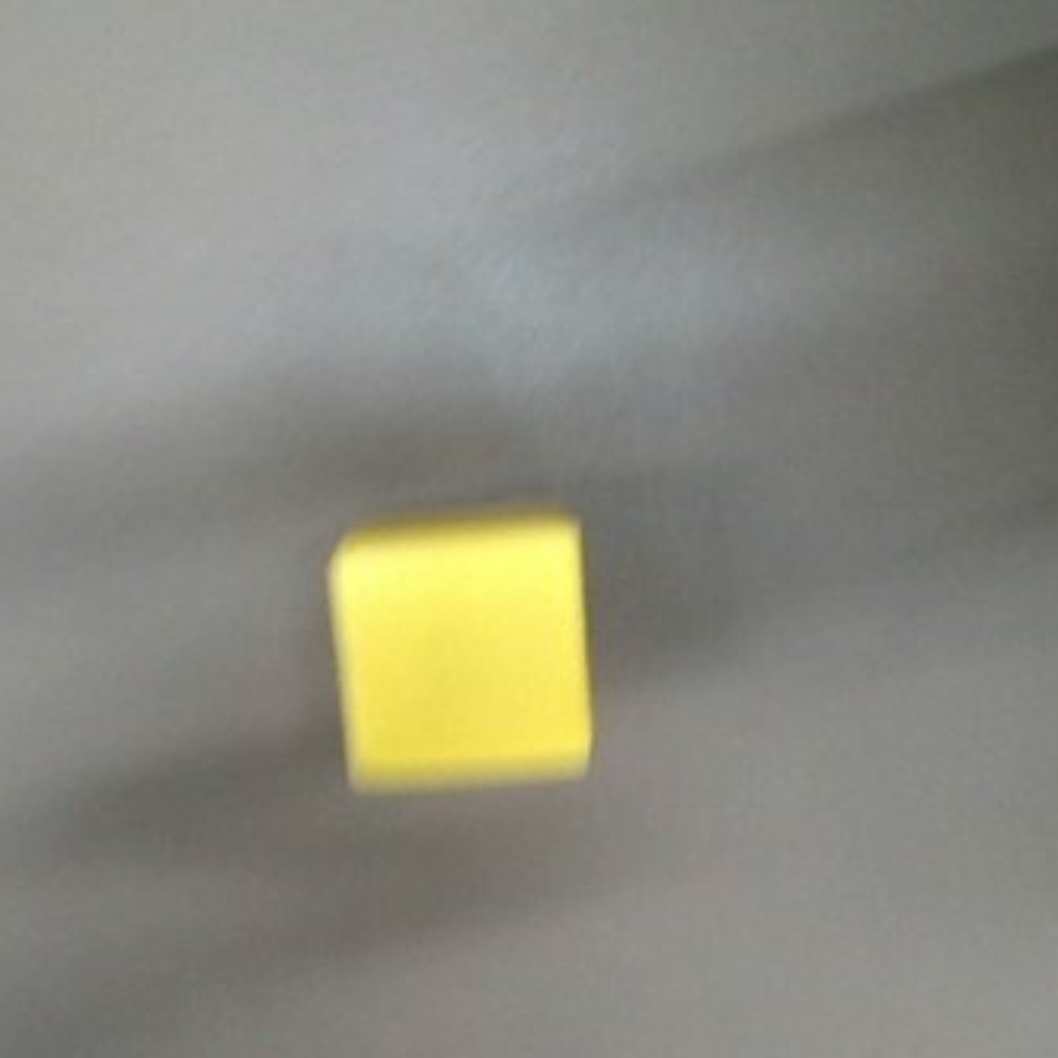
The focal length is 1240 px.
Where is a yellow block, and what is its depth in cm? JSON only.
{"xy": [455, 608], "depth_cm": 25.1}
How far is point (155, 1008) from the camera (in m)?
0.32
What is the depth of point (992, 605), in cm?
29.6
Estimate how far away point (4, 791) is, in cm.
31.4
